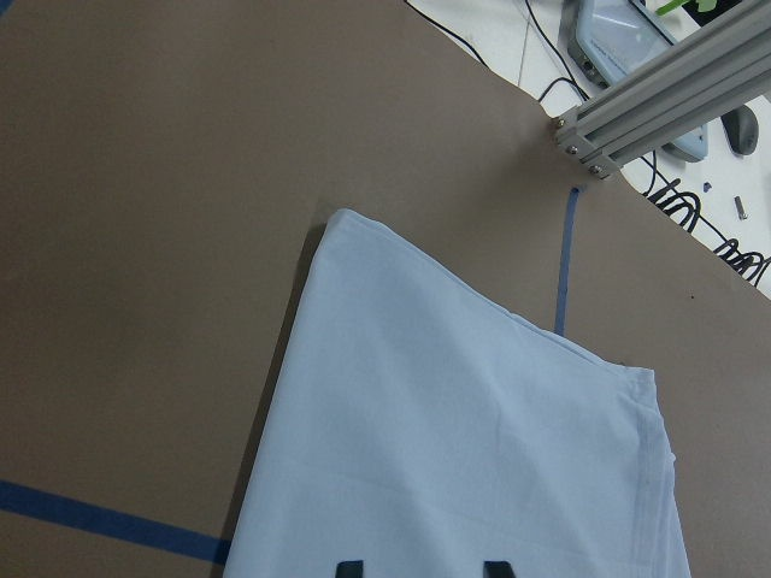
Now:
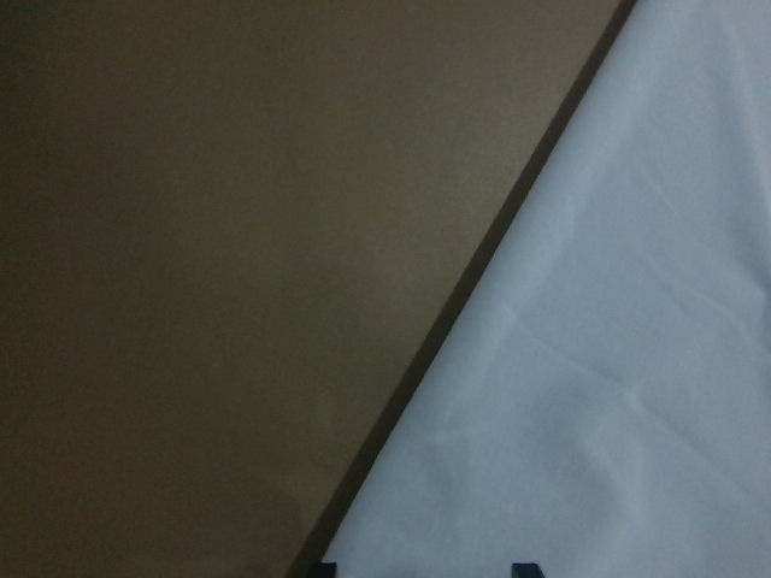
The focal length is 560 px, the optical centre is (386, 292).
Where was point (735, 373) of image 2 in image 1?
out of view
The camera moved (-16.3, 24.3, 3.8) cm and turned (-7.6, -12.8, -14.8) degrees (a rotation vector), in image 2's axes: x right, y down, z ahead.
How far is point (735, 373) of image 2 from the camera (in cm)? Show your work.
Same point in image 1: out of view, so can't triangulate
Estimated depth ≈ 24.1 cm
